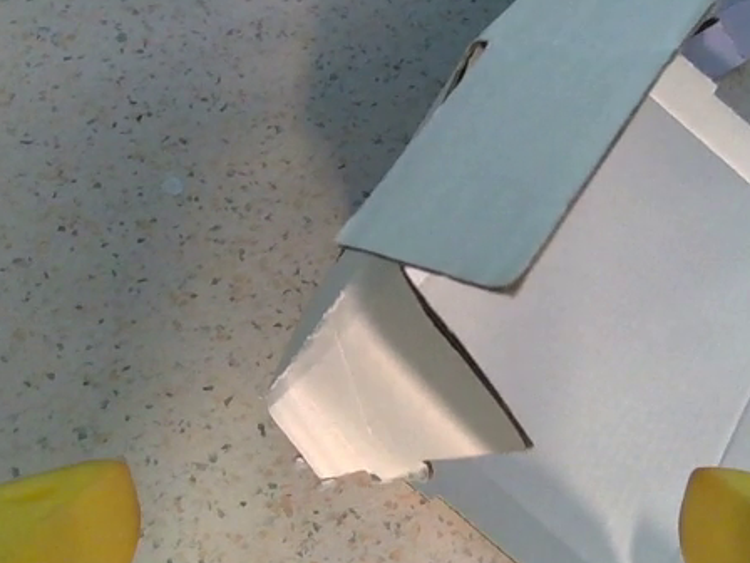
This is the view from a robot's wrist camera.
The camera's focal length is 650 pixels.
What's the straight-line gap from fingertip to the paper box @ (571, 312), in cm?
17.5
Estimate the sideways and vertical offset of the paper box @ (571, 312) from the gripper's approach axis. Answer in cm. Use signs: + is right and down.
[6.3, 6.0]
